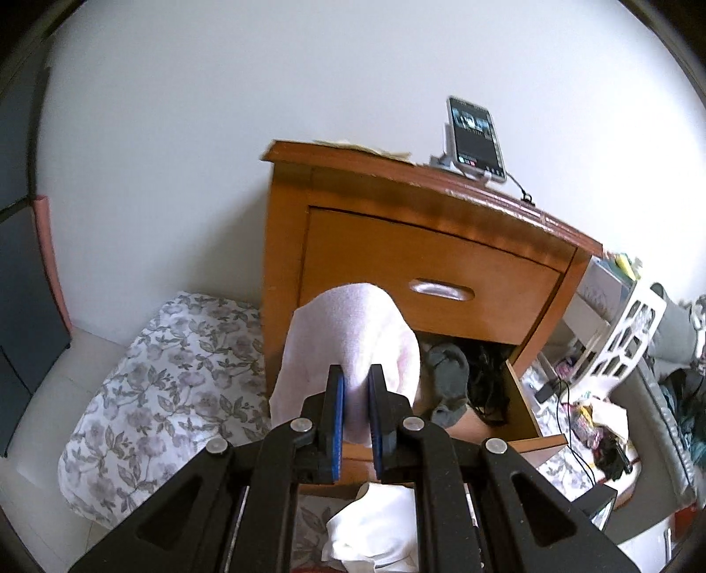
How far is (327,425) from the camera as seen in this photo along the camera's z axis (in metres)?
0.076

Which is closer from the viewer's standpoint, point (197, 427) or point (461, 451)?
point (461, 451)

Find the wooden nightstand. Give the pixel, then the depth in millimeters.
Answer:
(441,238), 308 millimeters

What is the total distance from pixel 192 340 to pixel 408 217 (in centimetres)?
61.0

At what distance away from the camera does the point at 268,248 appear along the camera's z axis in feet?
1.021

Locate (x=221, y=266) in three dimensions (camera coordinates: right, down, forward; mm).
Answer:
(-397, -113, 752)

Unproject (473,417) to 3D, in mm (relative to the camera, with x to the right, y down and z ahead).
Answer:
(200, 189, 386)

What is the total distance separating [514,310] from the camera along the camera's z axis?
36.5 centimetres

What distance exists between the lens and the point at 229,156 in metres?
0.582

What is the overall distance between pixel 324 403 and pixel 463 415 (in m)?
0.388

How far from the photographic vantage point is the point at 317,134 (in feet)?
1.833

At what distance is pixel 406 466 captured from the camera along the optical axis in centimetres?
6.3

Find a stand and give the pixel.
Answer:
(440, 160)

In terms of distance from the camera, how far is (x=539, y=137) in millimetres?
512

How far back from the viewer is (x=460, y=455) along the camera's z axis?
0.066 metres

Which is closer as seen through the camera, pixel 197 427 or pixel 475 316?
pixel 475 316

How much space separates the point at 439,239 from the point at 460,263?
0.150 ft

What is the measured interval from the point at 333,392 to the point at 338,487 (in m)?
0.253

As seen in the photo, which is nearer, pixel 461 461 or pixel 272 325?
pixel 461 461
